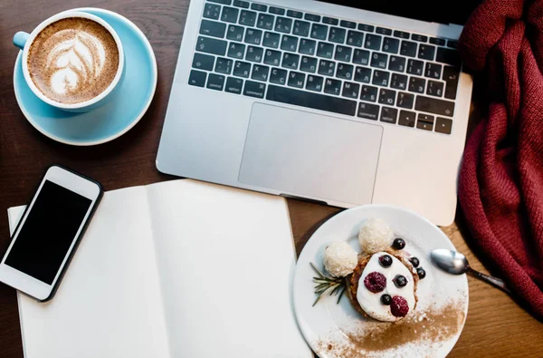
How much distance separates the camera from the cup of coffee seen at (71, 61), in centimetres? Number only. 76.2
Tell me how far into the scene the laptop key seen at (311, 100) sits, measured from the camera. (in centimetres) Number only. 80.0
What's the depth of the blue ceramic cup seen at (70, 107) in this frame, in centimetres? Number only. 74.1
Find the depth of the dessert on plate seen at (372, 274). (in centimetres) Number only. 77.3
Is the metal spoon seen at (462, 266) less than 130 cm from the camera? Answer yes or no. Yes.
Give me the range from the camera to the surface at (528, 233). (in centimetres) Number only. 79.9
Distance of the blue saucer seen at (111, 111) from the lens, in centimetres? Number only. 79.4
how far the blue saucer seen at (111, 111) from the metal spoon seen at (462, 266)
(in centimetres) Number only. 38.7
